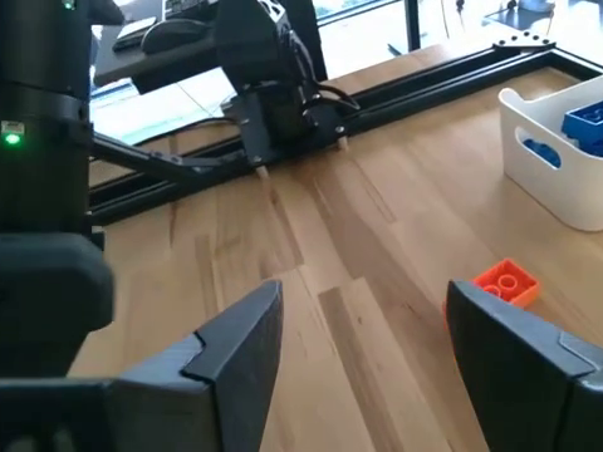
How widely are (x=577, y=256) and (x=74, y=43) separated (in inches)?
14.35

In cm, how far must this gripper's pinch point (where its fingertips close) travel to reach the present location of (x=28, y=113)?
15.8

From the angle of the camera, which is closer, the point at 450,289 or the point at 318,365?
the point at 450,289

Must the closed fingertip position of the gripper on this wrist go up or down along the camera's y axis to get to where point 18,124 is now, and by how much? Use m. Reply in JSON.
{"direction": "up", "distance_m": 0.059}

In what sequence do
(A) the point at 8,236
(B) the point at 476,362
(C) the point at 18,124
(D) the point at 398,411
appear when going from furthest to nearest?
(D) the point at 398,411
(C) the point at 18,124
(A) the point at 8,236
(B) the point at 476,362

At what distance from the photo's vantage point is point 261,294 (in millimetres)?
96

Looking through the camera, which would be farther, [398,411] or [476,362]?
[398,411]

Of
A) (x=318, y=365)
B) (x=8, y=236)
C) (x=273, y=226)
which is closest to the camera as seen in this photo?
(x=8, y=236)

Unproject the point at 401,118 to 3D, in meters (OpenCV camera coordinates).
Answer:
(0.133, -0.142, 0.530)

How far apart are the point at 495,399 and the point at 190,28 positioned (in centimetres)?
82.3

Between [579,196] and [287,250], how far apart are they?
0.854 feet

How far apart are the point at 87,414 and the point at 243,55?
440 mm

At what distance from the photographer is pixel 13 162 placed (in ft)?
0.564

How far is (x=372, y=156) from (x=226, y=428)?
0.445m

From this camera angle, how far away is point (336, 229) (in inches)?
16.12

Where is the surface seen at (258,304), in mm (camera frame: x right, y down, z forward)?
(-9, 17, 89)

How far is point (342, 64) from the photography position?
2.834 m

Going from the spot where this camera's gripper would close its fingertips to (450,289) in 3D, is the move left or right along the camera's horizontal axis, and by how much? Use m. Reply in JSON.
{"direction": "right", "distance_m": 0.020}

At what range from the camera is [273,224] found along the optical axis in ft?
1.441

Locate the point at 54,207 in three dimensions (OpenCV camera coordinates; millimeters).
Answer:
(-106, -8, 183)

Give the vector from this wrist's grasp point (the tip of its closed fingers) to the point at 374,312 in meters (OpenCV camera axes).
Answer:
(0.042, 0.051, 0.220)

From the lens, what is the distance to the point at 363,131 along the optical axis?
52.7cm

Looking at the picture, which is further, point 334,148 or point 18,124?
point 334,148

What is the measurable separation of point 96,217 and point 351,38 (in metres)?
3.091

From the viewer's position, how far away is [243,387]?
0.237ft

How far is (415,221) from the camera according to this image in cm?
38.9

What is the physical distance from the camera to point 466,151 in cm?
44.8
